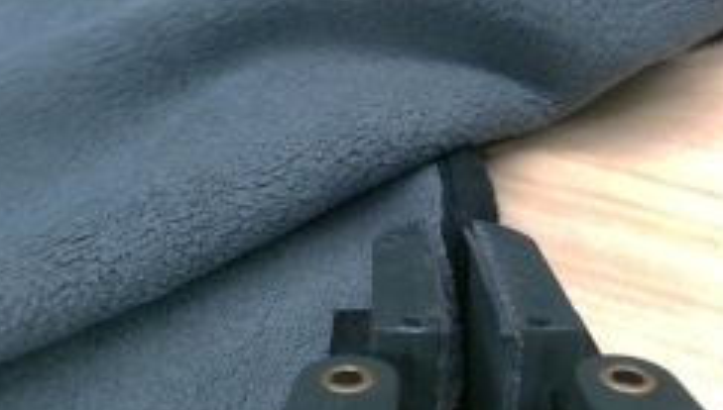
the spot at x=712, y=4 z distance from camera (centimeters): 11
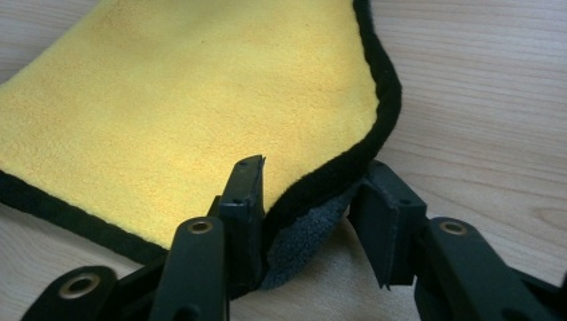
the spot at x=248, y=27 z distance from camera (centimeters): 19
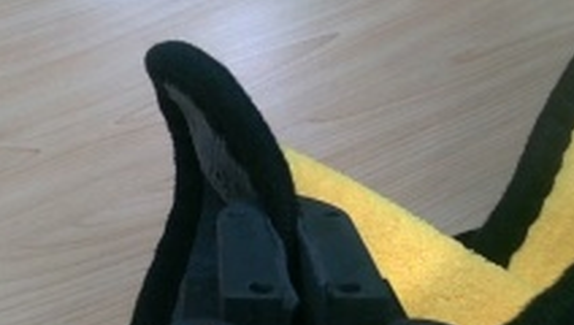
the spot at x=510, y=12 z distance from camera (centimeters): 36
